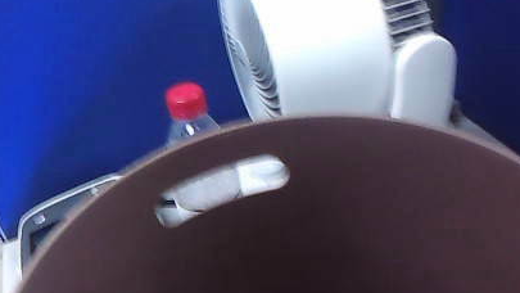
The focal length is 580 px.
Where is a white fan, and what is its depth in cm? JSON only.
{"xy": [326, 25], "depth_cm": 47.3}
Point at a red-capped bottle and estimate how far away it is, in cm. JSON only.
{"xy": [188, 109], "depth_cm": 49.0}
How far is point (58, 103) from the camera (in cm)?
64.9
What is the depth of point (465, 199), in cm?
24.1
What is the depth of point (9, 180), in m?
0.68
